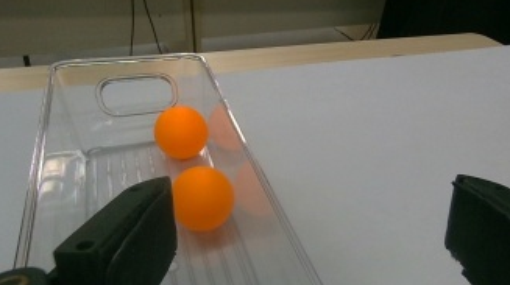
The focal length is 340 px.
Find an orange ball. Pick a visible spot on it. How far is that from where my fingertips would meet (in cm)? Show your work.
Where the fingertips would meet: at (306, 195), depth: about 11.4 cm
Orange ball: at (180, 126), depth: about 24.8 cm
Forward = object depth - fingertip depth = 24.8 - 11.4 = 13.4 cm
Right of the fingertips: about -8.1 cm
Down from the fingertips: about -4.1 cm
Straight-line distance = sqrt(forward^2 + right^2 + down^2) = sqrt(13.4^2 + (-8.1)^2 + (-4.1)^2) = 16.2 cm
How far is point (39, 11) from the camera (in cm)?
118.0
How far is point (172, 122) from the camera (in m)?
0.247
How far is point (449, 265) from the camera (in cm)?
22.5
